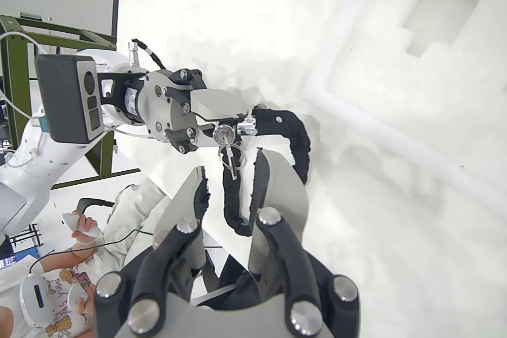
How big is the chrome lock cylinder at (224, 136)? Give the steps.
Actual size ≈ 2.1 cm
Edges: (224, 124), (224, 146)
Apparent size = 146 - 124 = 22 px
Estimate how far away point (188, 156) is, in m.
0.427
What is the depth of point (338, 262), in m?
0.280
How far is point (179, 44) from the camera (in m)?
0.367
